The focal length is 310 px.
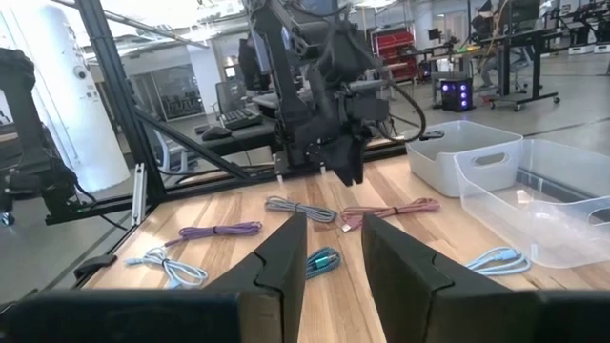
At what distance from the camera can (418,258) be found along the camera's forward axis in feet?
0.240

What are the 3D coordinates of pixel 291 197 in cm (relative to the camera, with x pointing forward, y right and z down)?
(65.7, -3.4, 4.4)

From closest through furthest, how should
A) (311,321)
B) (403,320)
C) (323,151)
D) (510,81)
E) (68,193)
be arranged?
(403,320) < (311,321) < (323,151) < (68,193) < (510,81)

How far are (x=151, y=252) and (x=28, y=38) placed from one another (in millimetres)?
4077

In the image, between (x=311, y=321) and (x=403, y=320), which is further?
(x=311, y=321)

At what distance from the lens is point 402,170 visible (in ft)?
2.243

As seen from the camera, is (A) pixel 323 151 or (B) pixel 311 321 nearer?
(B) pixel 311 321

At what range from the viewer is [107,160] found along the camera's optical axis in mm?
3632

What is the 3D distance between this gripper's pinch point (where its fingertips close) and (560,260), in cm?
34.6

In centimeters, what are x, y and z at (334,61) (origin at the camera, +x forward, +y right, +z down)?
(42.2, 3.6, -15.5)

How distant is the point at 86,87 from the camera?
344.6 centimetres

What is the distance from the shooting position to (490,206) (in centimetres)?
40.5

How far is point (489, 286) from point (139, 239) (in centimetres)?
64.8

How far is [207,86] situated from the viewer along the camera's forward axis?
4366 millimetres

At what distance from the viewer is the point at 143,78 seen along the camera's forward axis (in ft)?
13.830

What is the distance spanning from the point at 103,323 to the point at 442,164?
52.5 cm

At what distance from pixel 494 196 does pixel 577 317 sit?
40.6 centimetres

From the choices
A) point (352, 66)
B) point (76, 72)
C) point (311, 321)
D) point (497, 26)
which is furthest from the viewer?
point (497, 26)

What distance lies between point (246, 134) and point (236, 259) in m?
0.711

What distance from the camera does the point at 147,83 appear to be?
423.8cm

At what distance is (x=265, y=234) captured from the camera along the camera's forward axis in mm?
521

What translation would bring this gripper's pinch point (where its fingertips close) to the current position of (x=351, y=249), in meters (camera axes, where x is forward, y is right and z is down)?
(0.331, 0.051, 0.083)

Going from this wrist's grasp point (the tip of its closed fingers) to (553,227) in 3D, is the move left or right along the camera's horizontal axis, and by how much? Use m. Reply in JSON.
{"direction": "right", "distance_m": 0.242}

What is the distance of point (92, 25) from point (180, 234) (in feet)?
1.563

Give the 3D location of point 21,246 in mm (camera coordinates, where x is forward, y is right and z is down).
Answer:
(2864, -2619, 637)

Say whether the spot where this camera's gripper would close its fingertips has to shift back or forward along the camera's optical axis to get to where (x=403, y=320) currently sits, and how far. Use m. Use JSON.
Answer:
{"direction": "back", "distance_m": 0.036}
